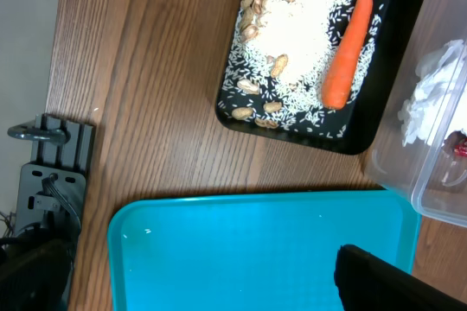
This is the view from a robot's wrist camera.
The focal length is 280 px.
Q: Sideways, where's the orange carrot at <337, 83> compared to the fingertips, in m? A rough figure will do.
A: 0.15 m right
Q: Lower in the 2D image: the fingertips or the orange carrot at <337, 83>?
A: The fingertips
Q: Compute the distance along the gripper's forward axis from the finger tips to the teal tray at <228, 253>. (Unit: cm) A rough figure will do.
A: 21 cm
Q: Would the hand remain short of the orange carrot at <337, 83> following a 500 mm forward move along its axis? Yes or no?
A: No
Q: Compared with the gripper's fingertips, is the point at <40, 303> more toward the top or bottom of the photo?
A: Bottom
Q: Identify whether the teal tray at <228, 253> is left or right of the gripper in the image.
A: Right
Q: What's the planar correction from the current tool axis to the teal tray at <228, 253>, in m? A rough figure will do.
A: 0.03 m right / 0.21 m down
